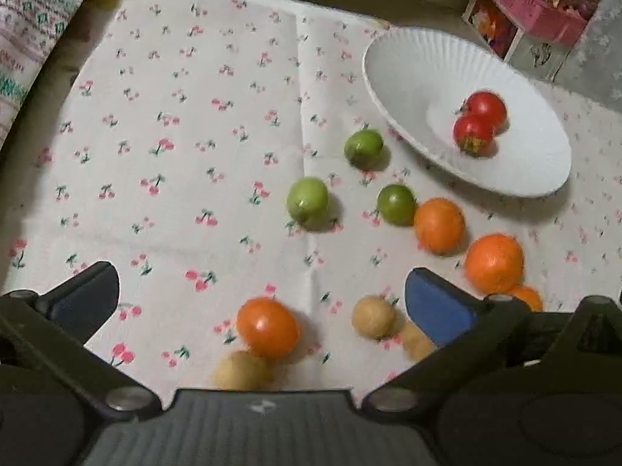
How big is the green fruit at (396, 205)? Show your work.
Actual size ≈ 2.8 cm
Edge pixels: (396, 184), (396, 225)
Size in pixels = 225 - 184 = 41 px
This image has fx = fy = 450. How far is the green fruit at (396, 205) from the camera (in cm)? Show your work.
Depth = focal length · actual size / size in pixels = 450 · 2.8 / 41 = 30.7 cm
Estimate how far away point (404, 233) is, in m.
0.30
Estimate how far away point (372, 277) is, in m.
0.27
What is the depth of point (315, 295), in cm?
25.7
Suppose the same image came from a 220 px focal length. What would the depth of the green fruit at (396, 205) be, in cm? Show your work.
Depth = focal length · actual size / size in pixels = 220 · 2.8 / 41 = 15.0 cm
